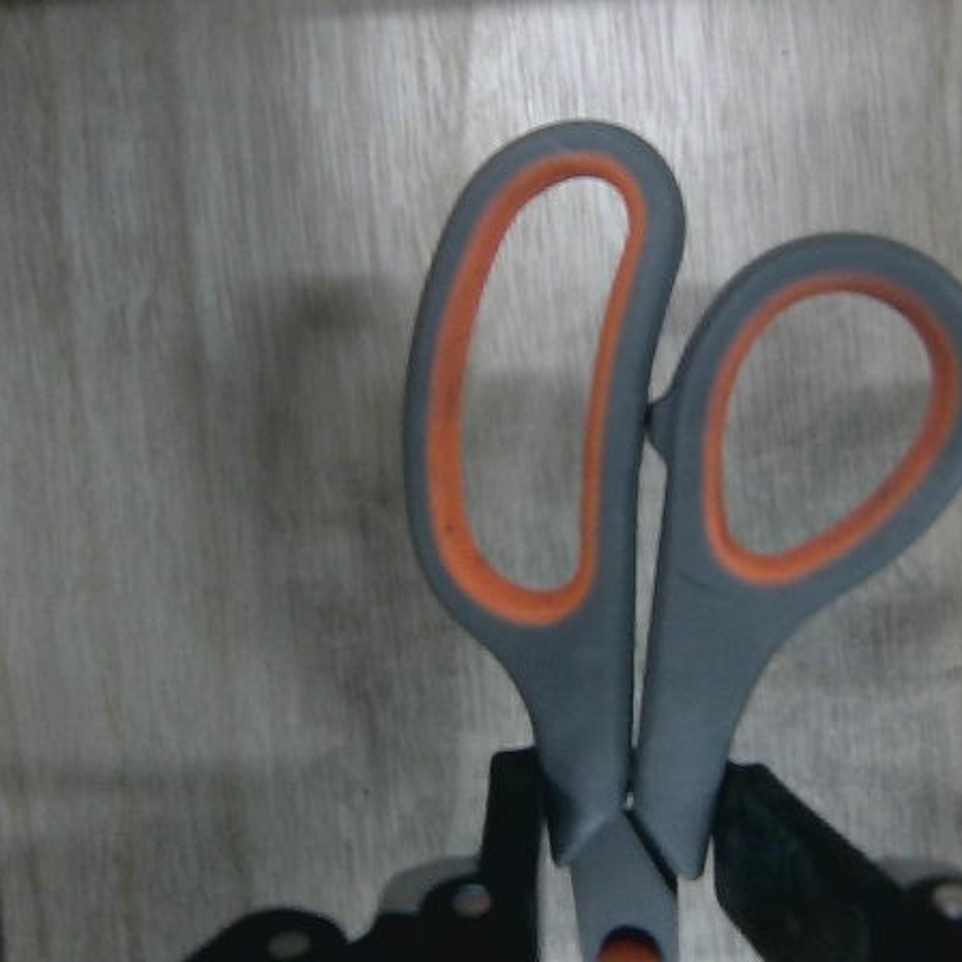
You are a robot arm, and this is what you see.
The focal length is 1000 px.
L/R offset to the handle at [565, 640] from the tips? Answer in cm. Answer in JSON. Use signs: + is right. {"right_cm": -1.1}
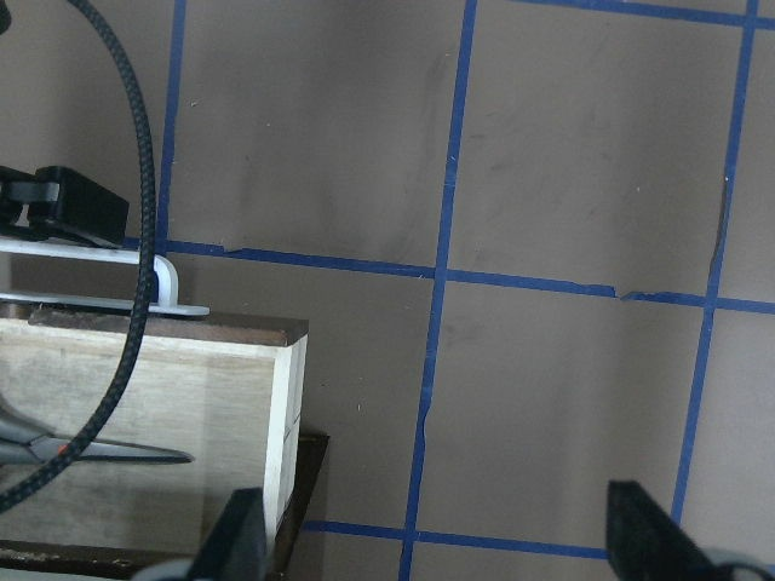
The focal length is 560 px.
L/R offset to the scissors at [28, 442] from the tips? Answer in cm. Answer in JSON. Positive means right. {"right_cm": -25.6}
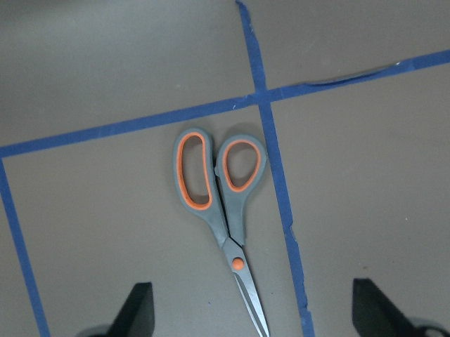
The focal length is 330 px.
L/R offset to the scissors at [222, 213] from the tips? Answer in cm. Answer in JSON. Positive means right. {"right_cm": -1.6}
